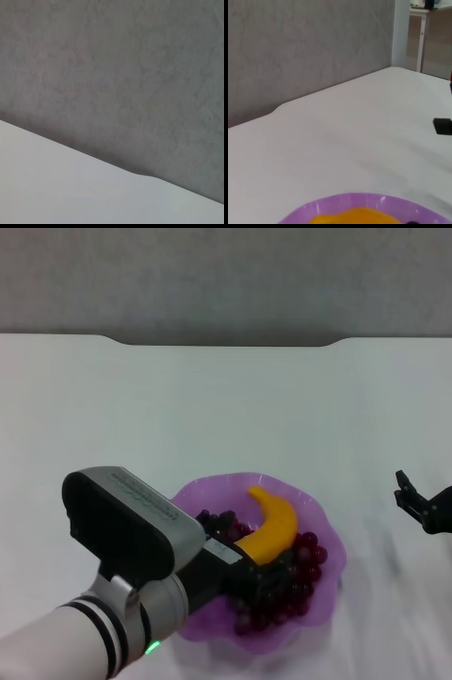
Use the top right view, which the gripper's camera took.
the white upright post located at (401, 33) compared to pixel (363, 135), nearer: pixel (363, 135)
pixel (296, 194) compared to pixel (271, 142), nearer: pixel (296, 194)
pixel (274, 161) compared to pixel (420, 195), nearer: pixel (420, 195)
